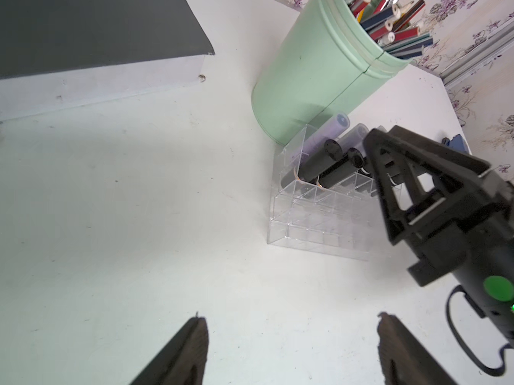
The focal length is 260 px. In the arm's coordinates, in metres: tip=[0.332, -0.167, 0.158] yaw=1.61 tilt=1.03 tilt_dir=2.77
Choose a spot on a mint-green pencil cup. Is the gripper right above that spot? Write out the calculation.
Mint-green pencil cup: pixel (331, 66)
Going straight down, the gripper lands at: (193, 318)
Error right in the picture: about 0.054 m
Error up in the picture: about 0.179 m
Picture right, in the arm's axes = (cos(yaw), sin(yaw)) = (cos(1.61), sin(1.61)) = (-0.039, 0.999)
Picture up, in the arm's axes = (-sin(yaw), cos(yaw)) = (-0.999, -0.039)
Move = error right * picture right + error up * picture up = 0.054 * (-0.039, 0.999) + 0.179 * (-0.999, -0.039) = (-0.181, 0.047) m
Goal = tip + move = (0.332, -0.167) + (-0.181, 0.047) = (0.151, -0.120) m
Distance to move = sqrt((-0.181)^2 + 0.047^2) = 0.187 m
Lined up (within 0.02 m)? 0.187 >= 0.02, so no
